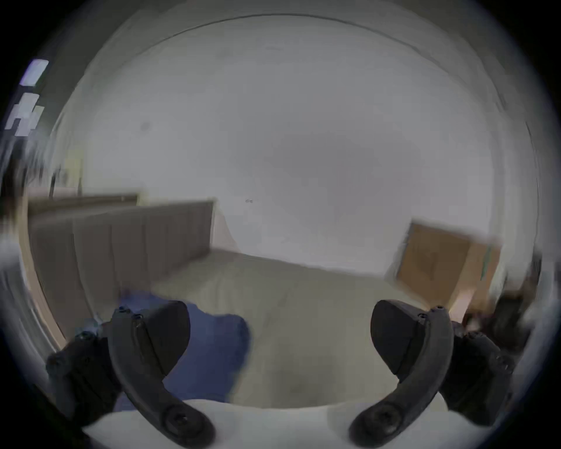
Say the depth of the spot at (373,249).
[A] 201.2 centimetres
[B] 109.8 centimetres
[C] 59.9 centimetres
B
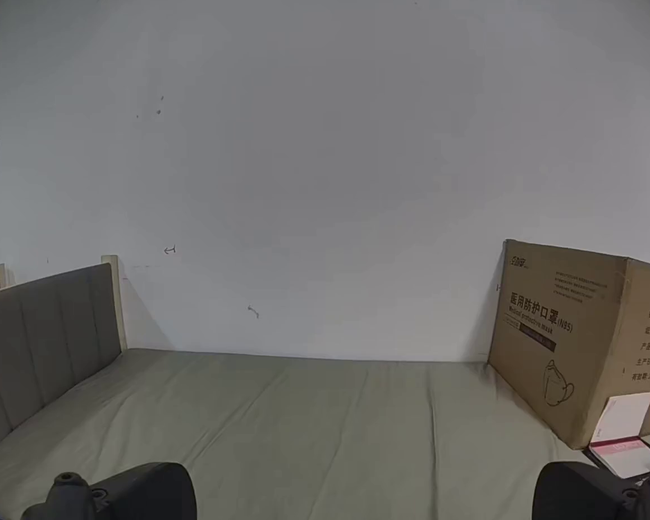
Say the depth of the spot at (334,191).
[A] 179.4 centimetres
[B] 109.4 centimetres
B
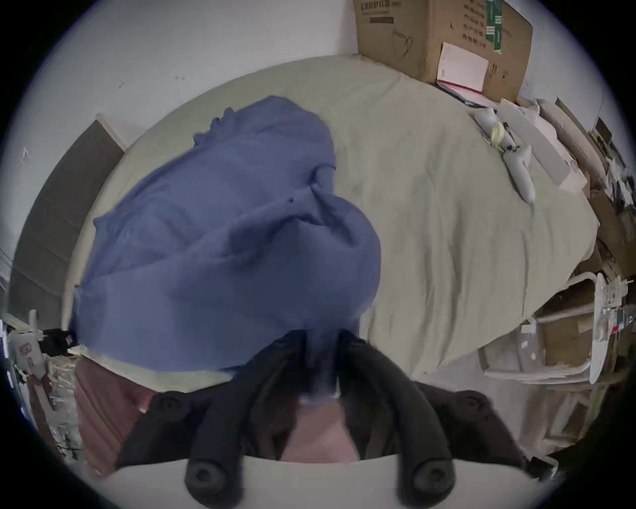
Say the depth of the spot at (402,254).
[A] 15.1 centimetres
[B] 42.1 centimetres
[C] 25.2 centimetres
A
